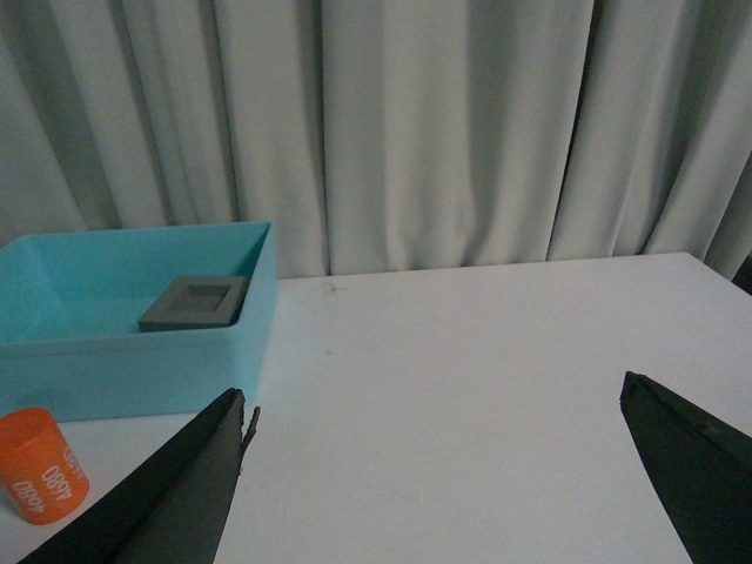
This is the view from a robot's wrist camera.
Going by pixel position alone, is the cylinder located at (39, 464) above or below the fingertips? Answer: below
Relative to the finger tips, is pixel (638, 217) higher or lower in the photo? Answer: higher
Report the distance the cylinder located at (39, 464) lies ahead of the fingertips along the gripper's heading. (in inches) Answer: 6.0
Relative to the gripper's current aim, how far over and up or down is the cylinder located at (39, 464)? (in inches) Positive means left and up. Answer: [+10.1, -8.4]
